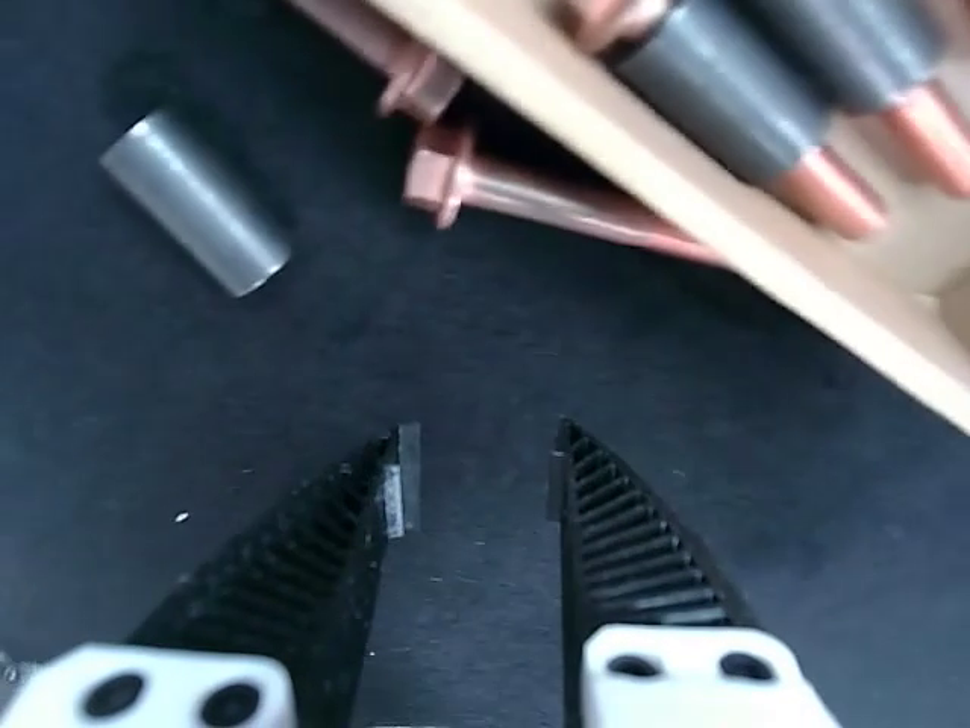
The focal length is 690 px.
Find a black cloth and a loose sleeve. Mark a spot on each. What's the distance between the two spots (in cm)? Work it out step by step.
Black cloth: at (502, 349), depth: about 15.1 cm
Loose sleeve: at (194, 203), depth: about 13.6 cm
Offset across the image: about 6.7 cm
Depth offset = 15.1 - 13.6 = 1.5 cm
Straight-line distance = sqrt(offset across the image^2 + depth offset^2) = sqrt(6.7^2 + 1.5^2) = 6.9 cm
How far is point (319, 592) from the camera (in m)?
0.090
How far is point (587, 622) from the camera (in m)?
0.082
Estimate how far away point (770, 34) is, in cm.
11.3
